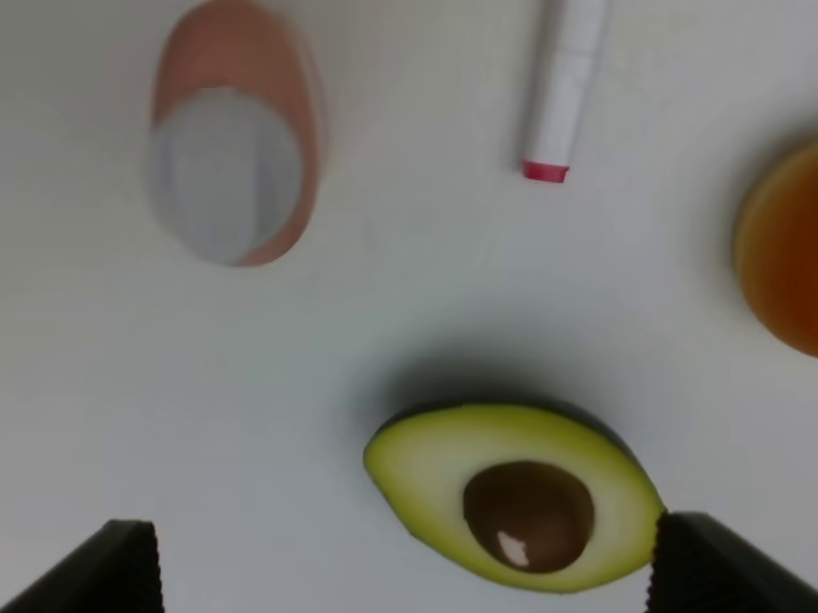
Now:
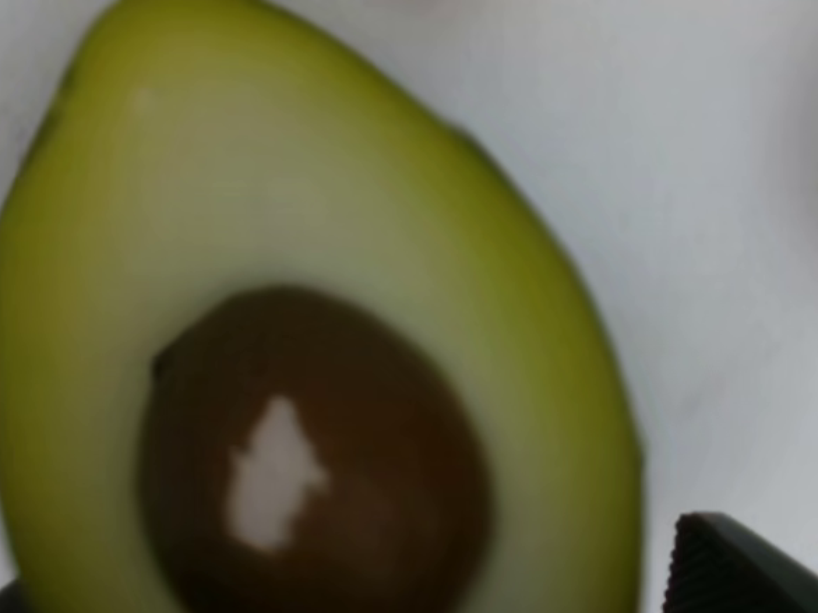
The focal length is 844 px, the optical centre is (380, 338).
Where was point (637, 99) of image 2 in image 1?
[610, 257]
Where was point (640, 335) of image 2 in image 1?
[609, 359]
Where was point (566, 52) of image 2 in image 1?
[580, 237]
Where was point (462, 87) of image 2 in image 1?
[535, 249]
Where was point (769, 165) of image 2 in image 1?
[671, 286]
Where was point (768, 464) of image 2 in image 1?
[670, 424]
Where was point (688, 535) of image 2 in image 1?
on the gripper
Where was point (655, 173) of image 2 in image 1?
[618, 288]
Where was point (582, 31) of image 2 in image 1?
[587, 228]
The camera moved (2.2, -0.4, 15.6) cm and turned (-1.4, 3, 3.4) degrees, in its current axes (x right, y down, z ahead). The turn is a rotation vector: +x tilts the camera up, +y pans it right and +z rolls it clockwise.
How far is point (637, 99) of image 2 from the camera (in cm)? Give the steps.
Match in image 1: (610, 257)
Lens distortion: small
With the camera's turn undone = (610, 257) rotated by (1.4, -3, -3.4) degrees = (558, 225)
Parallax in y = 225 - 99 = 126 px
Pixels from centre = 225 - 338 = -113 px
Depth = (focal length * move down - pixels from centre * move ahead) / parallax = (844 * (-0.4) - (-113) * 15.6) / 126 = (-337.6 - (-1762.8)) / 126 = 1425.2 / 126 = 11.3 cm
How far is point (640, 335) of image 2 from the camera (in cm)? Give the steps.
Match in image 1: (609, 359)
Lens distortion: small
With the camera's turn undone = (609, 359) rotated by (1.4, -3, -3.4) degrees = (562, 326)
Parallax in x = 562 - 640 = -78 px
Pixels from centre = 562 - 380 = 182 px
Depth = (focal length * move right - pixels from centre * move ahead) / parallax = (844 * 2.2 - 182 * 15.6) / (-78) = (1856.8 - 2839.2) / (-78) = -982.4 / (-78) = 12.6 cm
